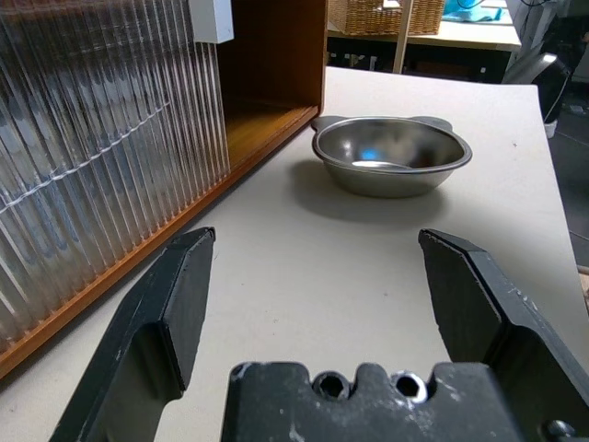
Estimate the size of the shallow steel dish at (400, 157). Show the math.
True size ≈ 13.5 cm
Edges: (317, 157), (471, 157)
Apparent size = 471 − 317 = 154 px
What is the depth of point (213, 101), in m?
0.295
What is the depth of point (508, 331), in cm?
7.0
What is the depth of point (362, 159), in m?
0.390
